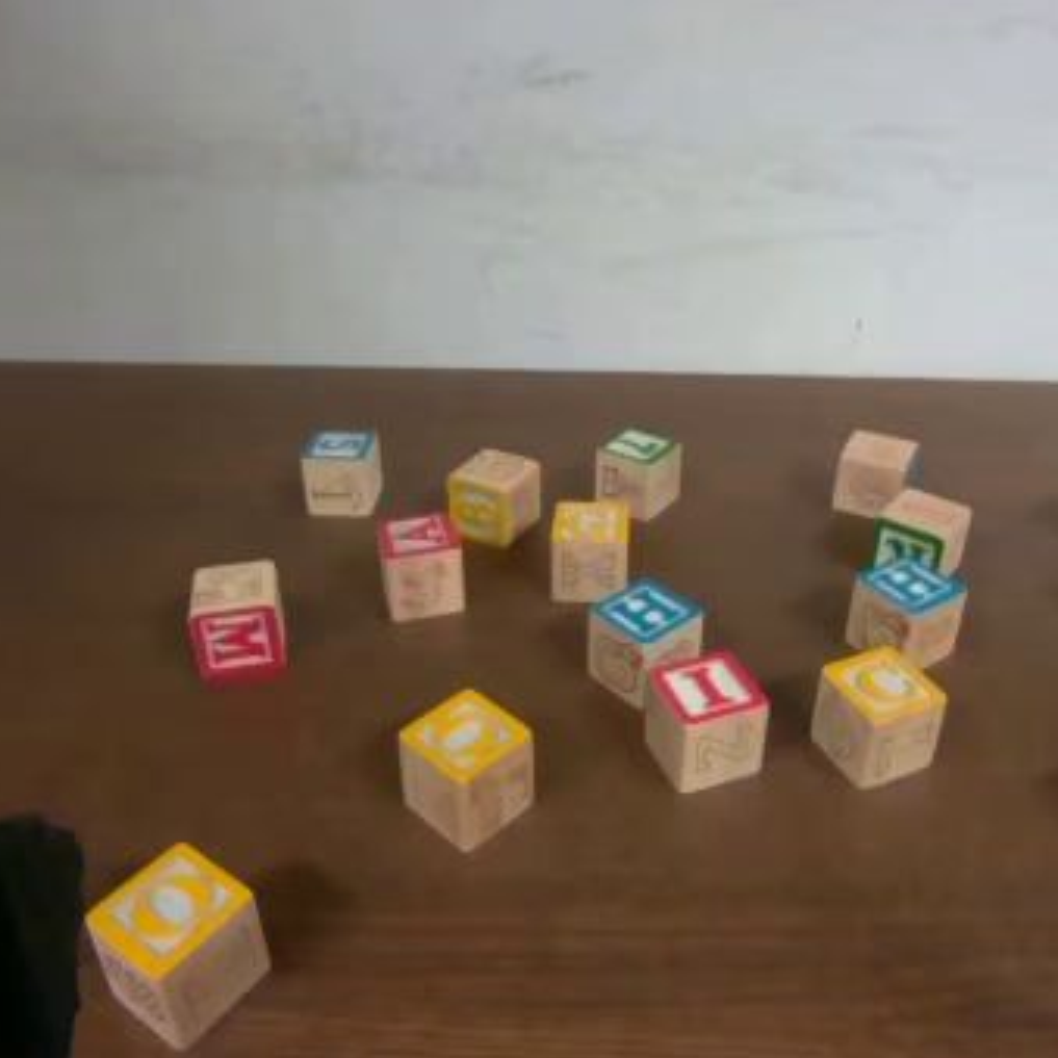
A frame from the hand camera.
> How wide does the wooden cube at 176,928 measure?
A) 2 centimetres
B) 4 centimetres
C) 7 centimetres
B)
